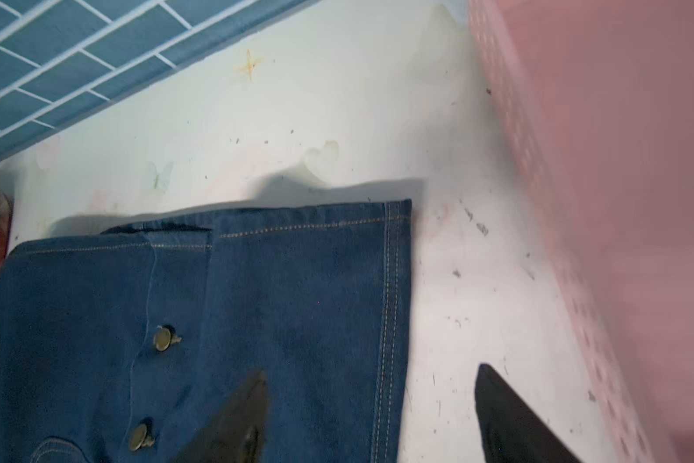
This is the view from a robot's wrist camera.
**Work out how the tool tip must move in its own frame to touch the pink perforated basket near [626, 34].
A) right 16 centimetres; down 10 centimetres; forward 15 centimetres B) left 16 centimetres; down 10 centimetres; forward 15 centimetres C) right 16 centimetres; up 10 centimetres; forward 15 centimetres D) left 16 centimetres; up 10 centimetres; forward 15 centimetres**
C) right 16 centimetres; up 10 centimetres; forward 15 centimetres

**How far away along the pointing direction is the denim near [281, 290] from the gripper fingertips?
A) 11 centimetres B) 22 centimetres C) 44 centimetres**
A) 11 centimetres

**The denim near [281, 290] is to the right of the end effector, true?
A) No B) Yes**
A) No

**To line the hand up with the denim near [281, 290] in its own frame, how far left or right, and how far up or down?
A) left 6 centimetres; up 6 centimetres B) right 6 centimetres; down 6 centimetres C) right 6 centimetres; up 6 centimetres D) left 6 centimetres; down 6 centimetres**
D) left 6 centimetres; down 6 centimetres

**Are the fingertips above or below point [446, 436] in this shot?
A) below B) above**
B) above

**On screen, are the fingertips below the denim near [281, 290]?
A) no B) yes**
B) yes

